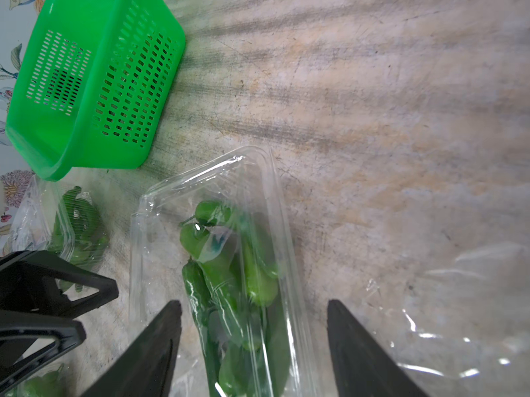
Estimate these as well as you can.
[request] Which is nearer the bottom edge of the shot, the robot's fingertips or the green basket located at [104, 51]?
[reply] the robot's fingertips
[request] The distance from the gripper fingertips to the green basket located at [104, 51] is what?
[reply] 26.0 cm
